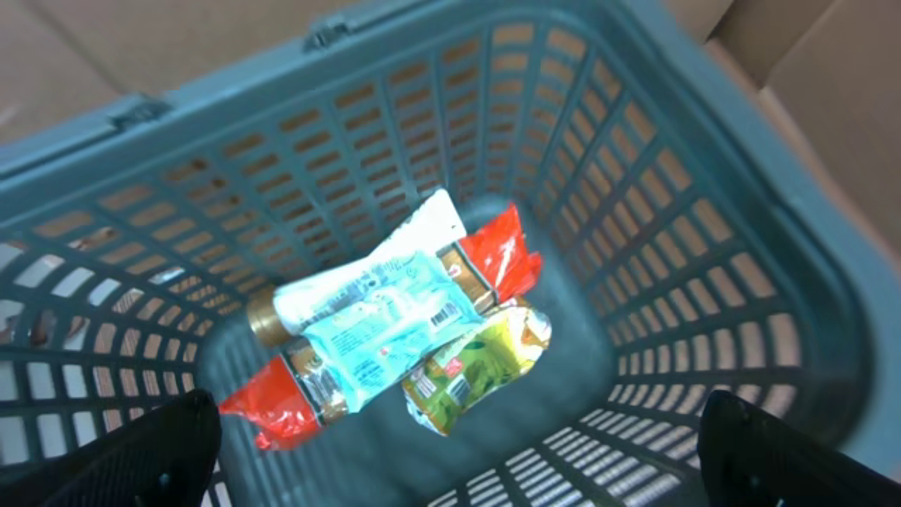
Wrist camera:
(1) how much to nudge the hand left or right for the green packet
[millimeters]
Solution: Right by 35 mm.
(2) Along the tool's pointing axis, how far past the tip is the green packet? [millimeters]
Solution: 240 mm.
